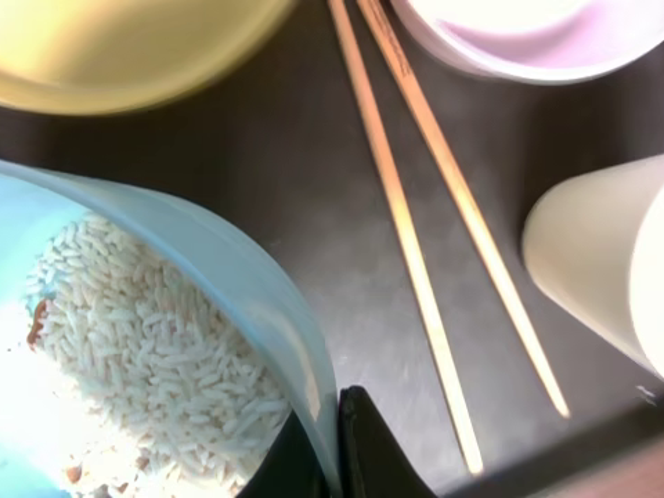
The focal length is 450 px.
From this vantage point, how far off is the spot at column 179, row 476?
0.106 metres, roughly.

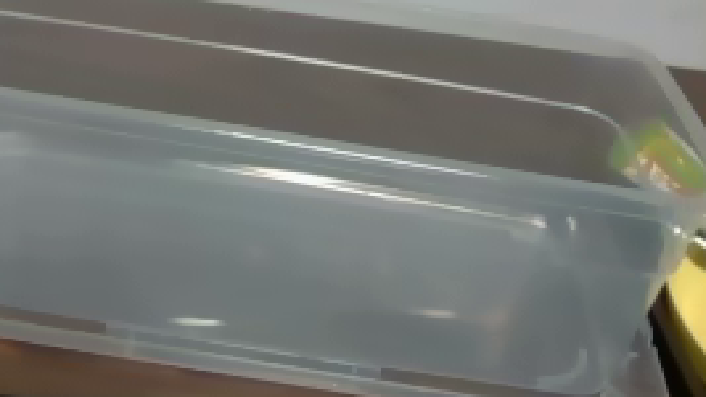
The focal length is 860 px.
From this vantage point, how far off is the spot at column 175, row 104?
0.406 metres, roughly.

